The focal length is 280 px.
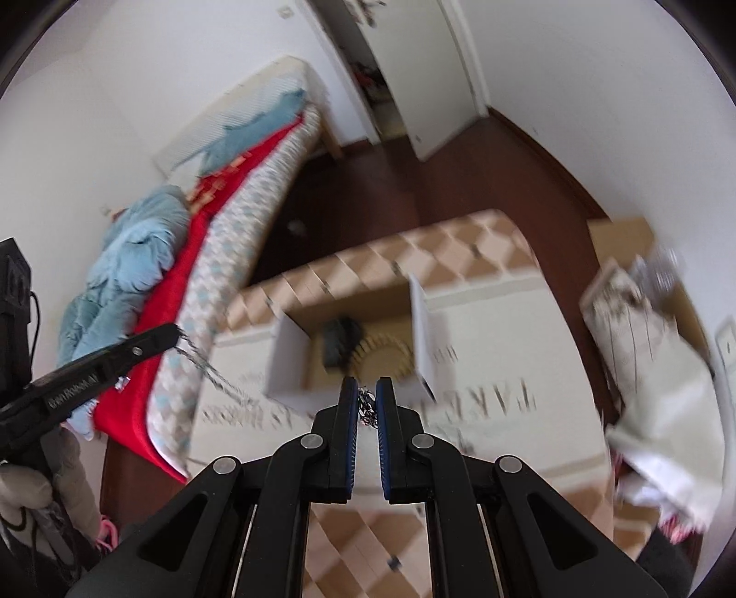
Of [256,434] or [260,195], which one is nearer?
[256,434]

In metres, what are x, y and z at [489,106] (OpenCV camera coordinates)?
(0.913, -1.523, 1.545)

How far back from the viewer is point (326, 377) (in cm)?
36.1

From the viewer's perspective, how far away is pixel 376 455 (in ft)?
0.918

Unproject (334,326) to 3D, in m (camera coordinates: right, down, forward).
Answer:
(-0.038, 0.016, 0.339)

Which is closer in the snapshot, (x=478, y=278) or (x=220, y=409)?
(x=478, y=278)

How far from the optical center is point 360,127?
1813 millimetres

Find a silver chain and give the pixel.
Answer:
(366,406)

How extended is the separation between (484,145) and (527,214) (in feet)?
2.347

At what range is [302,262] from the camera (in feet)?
4.382

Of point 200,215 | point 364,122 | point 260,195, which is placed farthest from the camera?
point 364,122

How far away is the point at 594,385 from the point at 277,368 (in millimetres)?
774

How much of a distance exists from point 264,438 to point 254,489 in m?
0.331

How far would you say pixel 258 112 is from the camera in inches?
61.20

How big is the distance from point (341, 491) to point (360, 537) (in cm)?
25.5

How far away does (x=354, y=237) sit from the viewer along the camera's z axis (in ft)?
4.208

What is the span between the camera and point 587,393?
0.726 ft

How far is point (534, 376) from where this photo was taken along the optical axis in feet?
0.849
